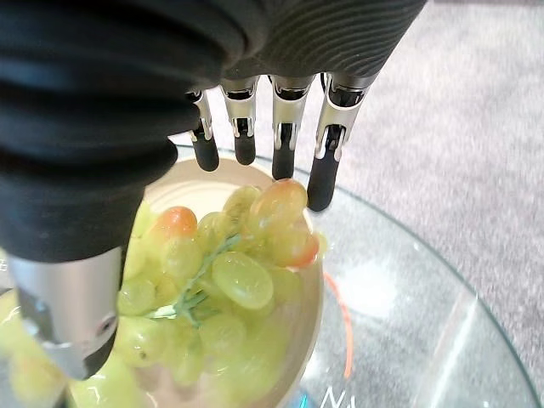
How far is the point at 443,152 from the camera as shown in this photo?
659mm

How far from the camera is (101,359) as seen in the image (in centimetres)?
8.8

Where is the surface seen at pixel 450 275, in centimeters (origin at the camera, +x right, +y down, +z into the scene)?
(38.8, 11.7, 55.1)

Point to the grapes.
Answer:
[229,271]

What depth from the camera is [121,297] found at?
4.68 inches

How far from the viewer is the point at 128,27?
4.2cm

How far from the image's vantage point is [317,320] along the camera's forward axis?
0.562 feet

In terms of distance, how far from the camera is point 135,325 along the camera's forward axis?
119mm

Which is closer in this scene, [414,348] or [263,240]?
[263,240]

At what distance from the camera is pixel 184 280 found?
0.13 meters

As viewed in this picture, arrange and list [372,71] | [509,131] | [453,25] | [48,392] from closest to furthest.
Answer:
[372,71] → [48,392] → [509,131] → [453,25]

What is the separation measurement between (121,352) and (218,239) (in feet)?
0.20

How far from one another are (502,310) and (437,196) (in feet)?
0.83

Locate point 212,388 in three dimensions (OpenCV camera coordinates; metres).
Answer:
(-0.026, 0.095, 0.153)

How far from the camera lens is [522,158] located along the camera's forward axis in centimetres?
61.6

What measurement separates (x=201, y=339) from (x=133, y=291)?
39mm

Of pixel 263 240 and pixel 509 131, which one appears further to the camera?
pixel 509 131

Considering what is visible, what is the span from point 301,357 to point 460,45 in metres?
1.01
